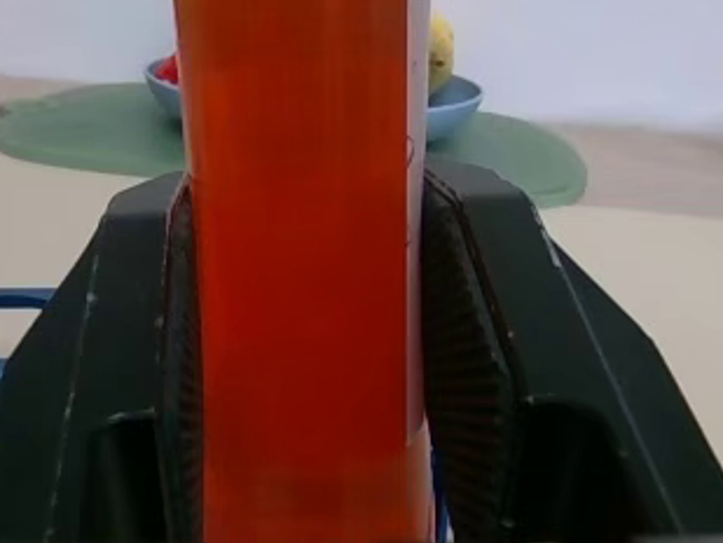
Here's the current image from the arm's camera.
**Would you say pixel x=483, y=310 or pixel x=429, y=457 is farther from the camera?**
Pixel x=429, y=457 lies farther out.

**how about pixel x=401, y=300, is it farther than 200 millimeters from the camera**
No

**Give an estimate of the distance between pixel x=335, y=324 and pixel x=200, y=36. A rough figure will do.**
It comes to 29 millimeters.

**Roughly how far is pixel x=143, y=153 from pixel x=501, y=209 in the actual scene? A rough figure will do.**
397 millimeters

**Distance of pixel x=143, y=153 from the lens? A rough figure will do.**
460 millimeters.

**Could you tell me how far apart pixel x=429, y=457 and pixel x=483, y=310 really are? A rough figure will do.**
I get 31 millimeters.

**What distance separates pixel x=335, y=324 from the camera? A rough figure will do.**
Roughly 85 millimeters.

